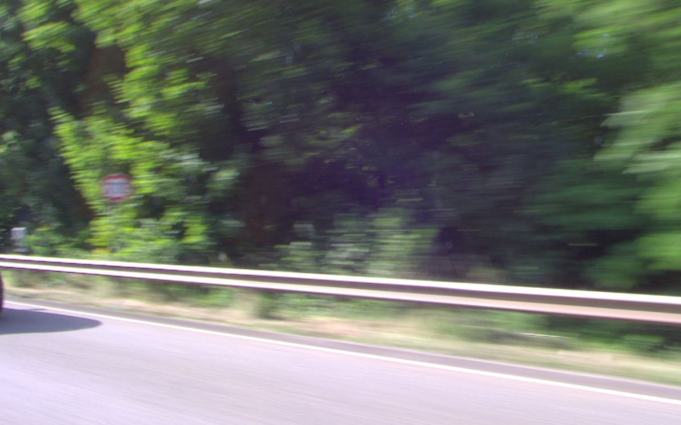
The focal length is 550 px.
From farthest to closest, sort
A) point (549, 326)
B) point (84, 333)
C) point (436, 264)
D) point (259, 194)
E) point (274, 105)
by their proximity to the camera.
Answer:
point (259, 194) → point (436, 264) → point (274, 105) → point (549, 326) → point (84, 333)

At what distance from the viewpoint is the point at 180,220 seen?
1424 cm

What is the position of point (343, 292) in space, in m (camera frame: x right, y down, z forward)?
(0.07, 1.13, 8.08)

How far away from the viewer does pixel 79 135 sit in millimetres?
18538

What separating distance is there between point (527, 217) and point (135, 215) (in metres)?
10.7

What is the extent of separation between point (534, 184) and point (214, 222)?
859cm

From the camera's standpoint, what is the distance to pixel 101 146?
609 inches

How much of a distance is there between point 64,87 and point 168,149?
388cm

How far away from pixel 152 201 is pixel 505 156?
929cm

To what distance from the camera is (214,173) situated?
15108 millimetres

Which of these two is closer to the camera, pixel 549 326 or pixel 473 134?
pixel 549 326

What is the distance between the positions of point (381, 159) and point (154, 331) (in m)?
7.19

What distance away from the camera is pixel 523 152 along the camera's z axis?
36.4ft

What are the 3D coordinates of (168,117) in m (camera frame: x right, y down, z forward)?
(-4.16, -2.23, 13.94)

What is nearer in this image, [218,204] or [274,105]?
[274,105]

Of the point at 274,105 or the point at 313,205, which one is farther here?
the point at 313,205

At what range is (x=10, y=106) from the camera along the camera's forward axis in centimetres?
1836

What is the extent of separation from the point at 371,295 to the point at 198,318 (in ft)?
9.97

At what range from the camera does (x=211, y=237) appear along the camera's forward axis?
48.6 feet

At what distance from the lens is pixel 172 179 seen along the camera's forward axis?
14.3 m

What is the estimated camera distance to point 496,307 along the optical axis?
261 inches

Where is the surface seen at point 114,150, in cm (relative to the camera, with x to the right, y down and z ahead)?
(-604, -158, 1552)

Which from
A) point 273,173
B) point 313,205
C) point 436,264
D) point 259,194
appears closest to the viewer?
point 436,264
